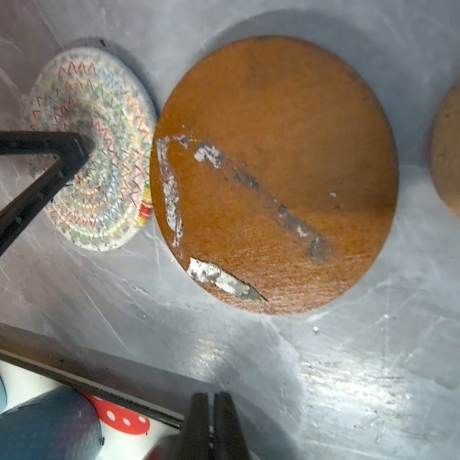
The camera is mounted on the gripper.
- How far away does the scuffed brown wooden disc at <275, 166> sit from the point where this was shot? [inches] Format: JSON
- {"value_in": 5.3}
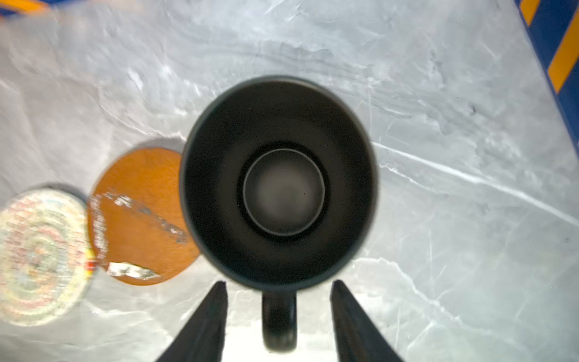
- How far away does the bare brown disc at <139, 235> sit from the point where this was shot? [inches] Format: JSON
- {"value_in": 6.7}
